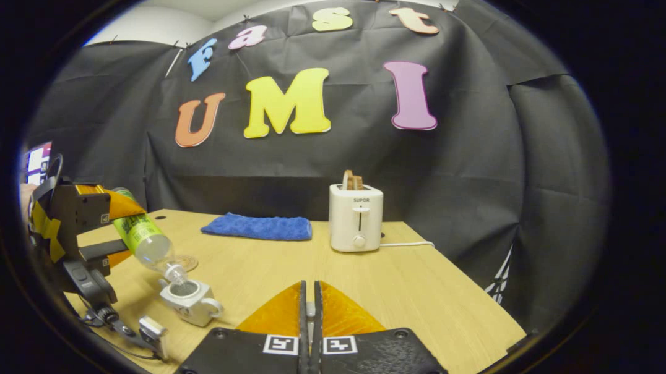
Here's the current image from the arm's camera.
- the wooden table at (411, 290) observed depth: 27.7cm.
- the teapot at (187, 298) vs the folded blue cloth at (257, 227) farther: The folded blue cloth.
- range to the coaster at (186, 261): 30.9cm.
